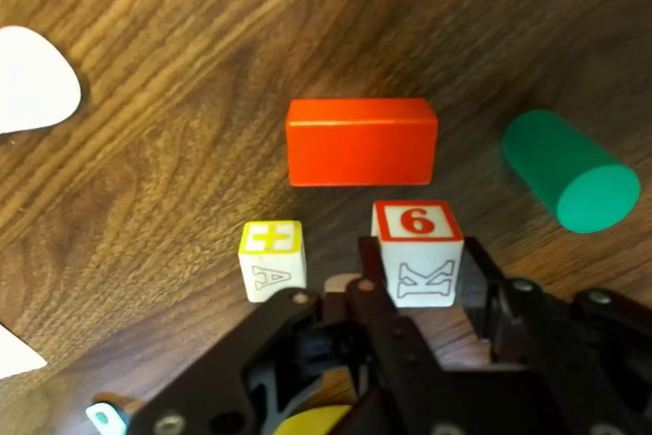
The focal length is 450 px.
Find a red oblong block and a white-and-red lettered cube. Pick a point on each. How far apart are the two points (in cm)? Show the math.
Red oblong block: pixel (360, 140), depth ≈ 17.7 cm
White-and-red lettered cube: pixel (417, 231), depth ≈ 16.2 cm
Difference in the image plane ≈ 4.1 cm
Depth difference = 17.7 - 16.2 = 1.5 cm
Distance = √(difference in the image plane² + depth difference²) = √(4.1² + 1.5²) = 4.4 cm
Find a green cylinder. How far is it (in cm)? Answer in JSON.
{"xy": [584, 185], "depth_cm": 15.6}
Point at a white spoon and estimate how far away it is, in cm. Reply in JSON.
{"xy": [22, 96], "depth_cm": 18.5}
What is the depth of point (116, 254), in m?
0.243
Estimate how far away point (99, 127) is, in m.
0.203
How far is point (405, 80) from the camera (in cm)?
19.4
